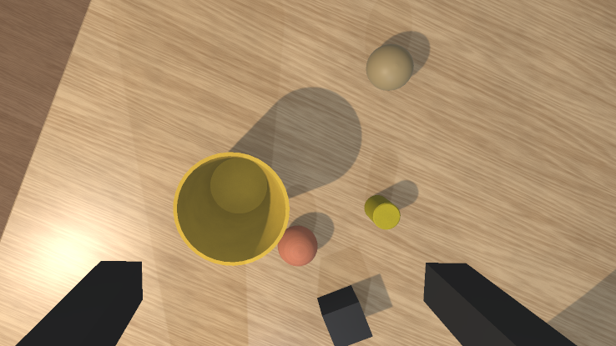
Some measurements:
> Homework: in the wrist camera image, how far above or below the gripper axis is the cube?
Target offset 14.6 centimeters down.
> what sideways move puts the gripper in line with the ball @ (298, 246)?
3.1 centimeters right to line up with the ball @ (298, 246).
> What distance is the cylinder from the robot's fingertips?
27.8 centimeters away.
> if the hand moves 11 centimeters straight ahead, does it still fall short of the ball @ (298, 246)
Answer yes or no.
yes
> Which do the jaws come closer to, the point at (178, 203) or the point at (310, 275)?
The point at (178, 203) is nearer.
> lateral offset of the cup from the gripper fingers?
My estimate is 3.4 centimeters left.
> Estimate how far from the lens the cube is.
Maybe 41.1 centimeters.
